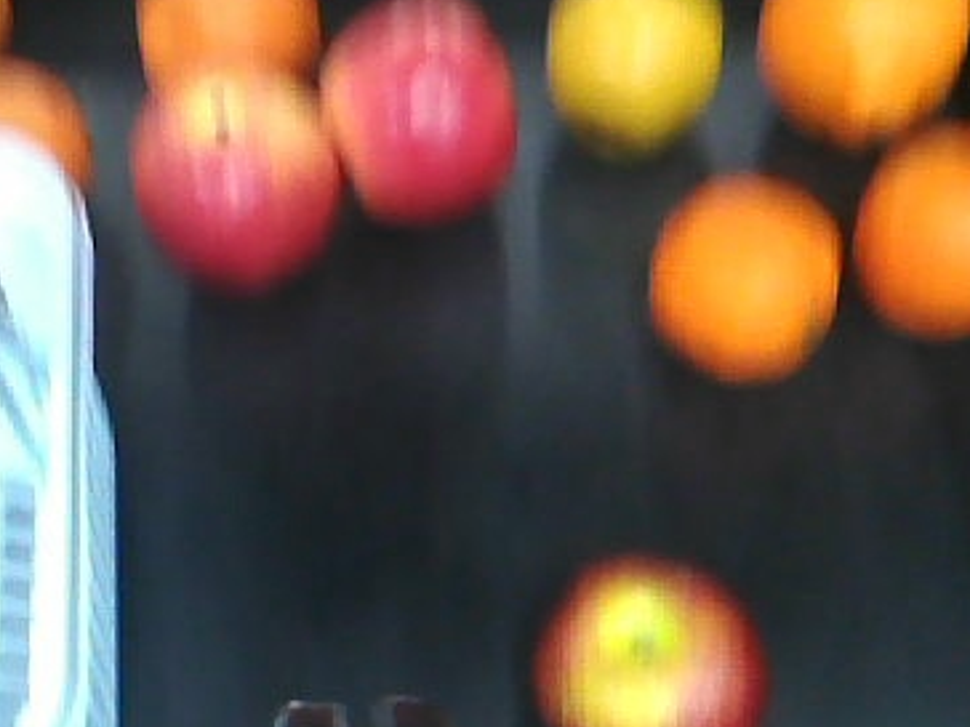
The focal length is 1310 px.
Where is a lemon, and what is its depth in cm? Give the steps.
Pixel: (635, 14)
Opposite edges: (547, 49), (720, 49)
Span in the image = 720 − 547 = 173 px
Actual span ≈ 8.1 cm
Distance = focal length × actual span ÷ span in the image = 1310 × 8.1 ÷ 173 = 61.3 cm
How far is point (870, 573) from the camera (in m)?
0.52
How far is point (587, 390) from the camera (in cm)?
58.2
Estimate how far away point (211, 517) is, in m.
0.57
